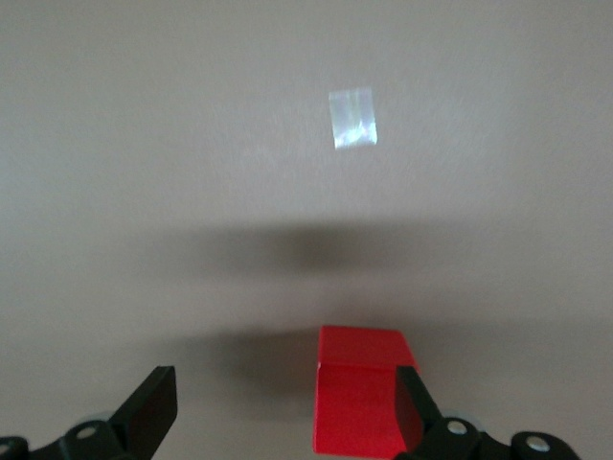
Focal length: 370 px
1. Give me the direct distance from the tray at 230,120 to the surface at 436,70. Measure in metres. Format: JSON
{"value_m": null}
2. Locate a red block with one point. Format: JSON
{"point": [359, 402]}
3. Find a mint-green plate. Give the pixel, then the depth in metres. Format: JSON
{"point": null, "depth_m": null}
